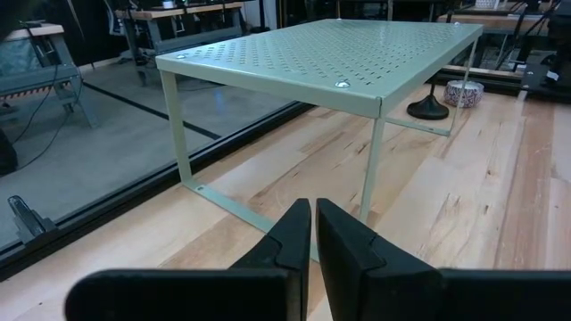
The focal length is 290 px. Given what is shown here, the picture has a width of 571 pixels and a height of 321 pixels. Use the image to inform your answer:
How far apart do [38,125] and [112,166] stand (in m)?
1.51

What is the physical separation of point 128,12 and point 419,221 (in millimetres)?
4422

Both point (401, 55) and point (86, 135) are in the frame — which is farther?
point (86, 135)

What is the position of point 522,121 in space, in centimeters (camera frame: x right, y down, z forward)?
(39.6, -7.0, 48.1)

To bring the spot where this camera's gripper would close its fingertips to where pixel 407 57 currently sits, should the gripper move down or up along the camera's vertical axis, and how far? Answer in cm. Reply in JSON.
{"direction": "up", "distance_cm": 11.2}

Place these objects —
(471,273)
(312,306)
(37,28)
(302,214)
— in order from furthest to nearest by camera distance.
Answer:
(37,28) → (312,306) → (302,214) → (471,273)

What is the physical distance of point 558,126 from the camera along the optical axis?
0.46 metres

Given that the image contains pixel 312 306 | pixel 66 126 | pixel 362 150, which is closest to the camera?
pixel 312 306

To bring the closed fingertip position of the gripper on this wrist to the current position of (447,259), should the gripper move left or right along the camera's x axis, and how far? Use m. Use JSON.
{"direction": "right", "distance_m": 0.131}

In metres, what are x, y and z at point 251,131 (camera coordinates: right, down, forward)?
(-0.058, -0.050, 0.461)

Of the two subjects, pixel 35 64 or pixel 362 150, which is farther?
pixel 35 64

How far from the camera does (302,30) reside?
16.07 inches

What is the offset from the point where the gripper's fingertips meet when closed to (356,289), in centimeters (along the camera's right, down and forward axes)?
(0.5, 0.8, -4.7)

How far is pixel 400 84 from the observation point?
0.612 ft

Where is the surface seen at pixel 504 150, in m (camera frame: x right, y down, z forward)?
(0.307, -0.018, 0.405)

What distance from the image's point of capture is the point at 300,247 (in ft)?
0.22

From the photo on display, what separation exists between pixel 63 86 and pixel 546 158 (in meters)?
3.71

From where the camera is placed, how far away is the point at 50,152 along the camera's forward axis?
7.927ft

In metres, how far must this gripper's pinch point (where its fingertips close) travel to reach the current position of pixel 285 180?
0.25

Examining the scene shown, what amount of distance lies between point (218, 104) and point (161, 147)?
3.076ft

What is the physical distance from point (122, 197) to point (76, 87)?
3.15 metres

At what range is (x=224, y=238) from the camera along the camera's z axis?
28.4 centimetres

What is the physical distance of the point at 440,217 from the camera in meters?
0.30

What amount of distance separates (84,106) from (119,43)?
2.39 metres

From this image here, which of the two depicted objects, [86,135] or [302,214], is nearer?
[302,214]

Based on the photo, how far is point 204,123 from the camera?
2729mm

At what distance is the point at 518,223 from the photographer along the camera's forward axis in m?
0.29
